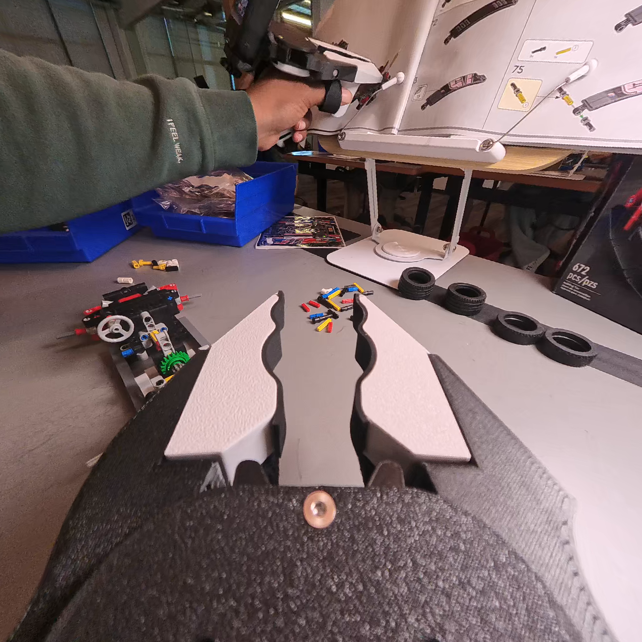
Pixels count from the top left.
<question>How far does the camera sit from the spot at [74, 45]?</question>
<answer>The distance from the camera to the spot at [74, 45] comes out to 478.6 cm.</answer>
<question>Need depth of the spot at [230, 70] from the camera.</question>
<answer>The image puts the spot at [230, 70] at a depth of 28.6 cm.</answer>
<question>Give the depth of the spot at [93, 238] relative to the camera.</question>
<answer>The spot at [93, 238] lies at roughly 41.9 cm from the camera.</answer>
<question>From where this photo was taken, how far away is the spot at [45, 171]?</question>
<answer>The spot at [45, 171] has a depth from the camera of 21.9 cm.</answer>
